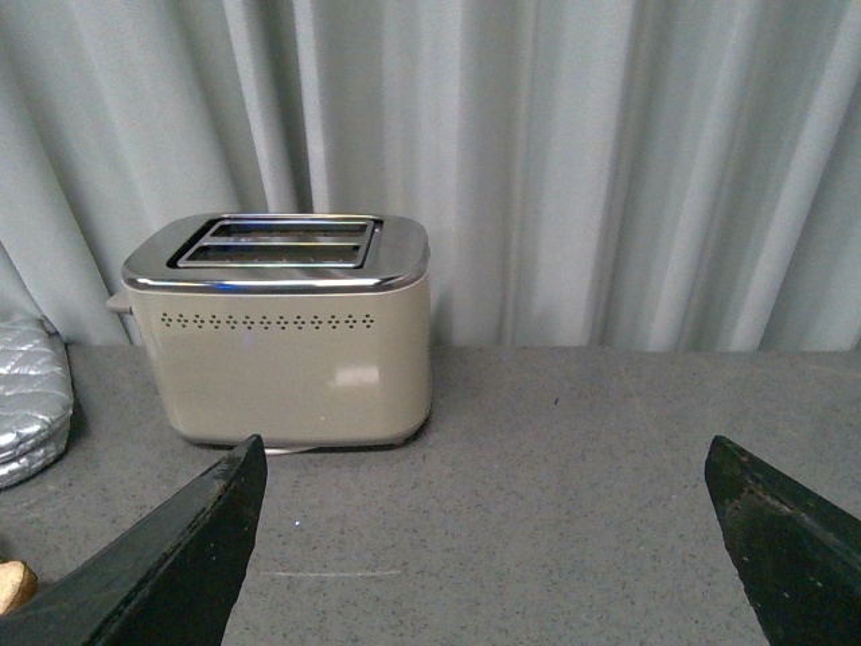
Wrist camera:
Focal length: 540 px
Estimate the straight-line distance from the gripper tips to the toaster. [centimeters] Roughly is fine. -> Approx. 34 cm.
